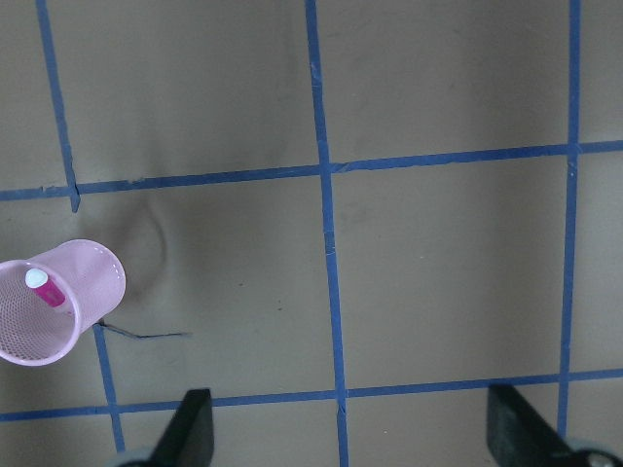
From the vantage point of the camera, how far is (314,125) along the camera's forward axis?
0.428 metres

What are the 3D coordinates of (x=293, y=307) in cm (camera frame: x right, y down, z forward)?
(-2.1, 7.6, 46.4)

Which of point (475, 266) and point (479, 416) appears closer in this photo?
point (475, 266)

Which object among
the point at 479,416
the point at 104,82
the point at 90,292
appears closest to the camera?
the point at 90,292

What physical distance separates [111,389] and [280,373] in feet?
0.599

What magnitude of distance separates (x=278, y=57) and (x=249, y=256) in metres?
0.191

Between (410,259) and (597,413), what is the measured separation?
0.272m

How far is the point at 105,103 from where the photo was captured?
1.391 ft

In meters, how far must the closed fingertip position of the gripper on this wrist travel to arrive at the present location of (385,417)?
0.364

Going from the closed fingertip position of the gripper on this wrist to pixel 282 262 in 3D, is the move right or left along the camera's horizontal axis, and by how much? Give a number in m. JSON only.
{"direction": "left", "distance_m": 0.043}

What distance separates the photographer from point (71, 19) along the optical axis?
40.9 centimetres

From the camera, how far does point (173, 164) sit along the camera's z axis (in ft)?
1.428

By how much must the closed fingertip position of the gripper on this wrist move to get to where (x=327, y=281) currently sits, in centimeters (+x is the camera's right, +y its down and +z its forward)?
(0.2, -0.9, 29.8)

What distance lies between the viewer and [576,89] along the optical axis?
42.0cm

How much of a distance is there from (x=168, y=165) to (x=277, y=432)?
0.999 ft

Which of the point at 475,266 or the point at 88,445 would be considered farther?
the point at 88,445

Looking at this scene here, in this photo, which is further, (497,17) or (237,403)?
(237,403)

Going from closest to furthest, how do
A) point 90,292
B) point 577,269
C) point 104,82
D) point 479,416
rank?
point 90,292, point 104,82, point 577,269, point 479,416

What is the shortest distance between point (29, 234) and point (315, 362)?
316 millimetres

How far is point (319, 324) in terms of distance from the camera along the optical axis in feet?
1.534

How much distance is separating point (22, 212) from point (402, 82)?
38.9 centimetres

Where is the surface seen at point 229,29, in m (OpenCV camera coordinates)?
(-0.077, -0.185, 0.411)

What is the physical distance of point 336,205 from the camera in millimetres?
443

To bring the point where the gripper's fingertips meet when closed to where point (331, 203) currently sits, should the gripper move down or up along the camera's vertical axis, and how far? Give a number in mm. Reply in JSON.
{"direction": "up", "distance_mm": 87}

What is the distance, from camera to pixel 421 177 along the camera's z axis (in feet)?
1.434

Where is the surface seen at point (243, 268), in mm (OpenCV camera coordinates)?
(-70, 35, 456)

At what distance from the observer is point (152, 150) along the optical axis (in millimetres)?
432
